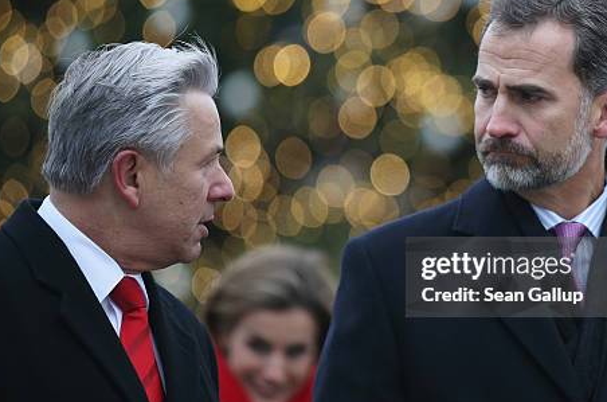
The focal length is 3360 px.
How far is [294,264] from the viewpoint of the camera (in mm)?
10220

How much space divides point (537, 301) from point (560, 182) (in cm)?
30

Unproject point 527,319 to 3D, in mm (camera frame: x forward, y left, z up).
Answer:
(7404, -493, -261)

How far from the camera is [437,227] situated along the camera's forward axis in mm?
7721

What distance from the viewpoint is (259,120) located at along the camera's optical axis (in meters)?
14.9

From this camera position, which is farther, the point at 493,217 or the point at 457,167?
the point at 457,167

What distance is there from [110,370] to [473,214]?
1537 mm

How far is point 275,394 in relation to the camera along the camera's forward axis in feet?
32.7

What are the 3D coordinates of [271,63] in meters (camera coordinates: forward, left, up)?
(15.01, 0.14, 0.61)

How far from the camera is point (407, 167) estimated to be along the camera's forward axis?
14910mm

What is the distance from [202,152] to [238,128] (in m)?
8.02

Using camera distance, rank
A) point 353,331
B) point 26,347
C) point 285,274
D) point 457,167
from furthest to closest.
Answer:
point 457,167
point 285,274
point 353,331
point 26,347

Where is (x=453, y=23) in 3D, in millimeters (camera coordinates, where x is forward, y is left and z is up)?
(15070, -673, 796)

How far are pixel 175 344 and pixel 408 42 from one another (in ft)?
26.5

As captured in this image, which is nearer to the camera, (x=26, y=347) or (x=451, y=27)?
(x=26, y=347)

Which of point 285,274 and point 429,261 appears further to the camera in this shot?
point 285,274

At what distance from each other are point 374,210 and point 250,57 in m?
0.89

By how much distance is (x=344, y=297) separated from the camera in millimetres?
7571

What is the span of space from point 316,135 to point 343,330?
25.3 feet

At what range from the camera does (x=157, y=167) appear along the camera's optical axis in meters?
6.76

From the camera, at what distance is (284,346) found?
9.96 m

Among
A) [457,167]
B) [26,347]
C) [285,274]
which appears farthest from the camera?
[457,167]

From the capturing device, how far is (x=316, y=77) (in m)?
15.0
